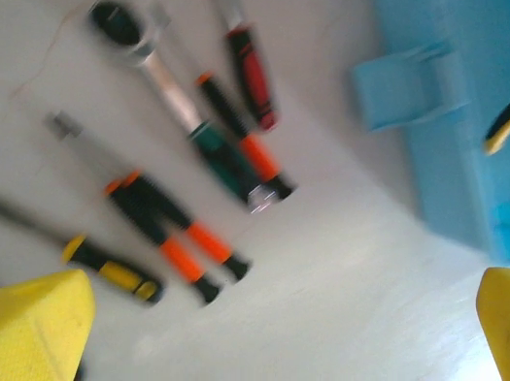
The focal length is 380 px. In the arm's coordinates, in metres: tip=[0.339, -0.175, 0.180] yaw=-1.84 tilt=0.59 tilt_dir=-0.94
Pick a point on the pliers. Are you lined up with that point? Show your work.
Pliers: at (132, 191)
Spot straight below the gripper: (187, 206)
Gap right in the image ≈ -0.032 m
Gap up in the image ≈ 0.012 m
Image right, in the arm's axes = (cos(yaw), sin(yaw)) = (cos(-1.84), sin(-1.84)) = (-0.266, -0.964)
Image up, in the arm's axes = (-sin(yaw), cos(yaw)) = (0.964, -0.266)
Move = gap right × image right + gap up × image up = -0.032 × (-0.266, -0.964) + 0.012 × (0.964, -0.266) = (0.020, 0.028) m
Target = tip + move = (0.339, -0.175) + (0.020, 0.028) = (0.359, -0.147) m
Distance to move = √(0.020² + 0.028²) = 0.034 m
Lined up (within 0.02 m)? 0.034 ≥ 0.02, so no
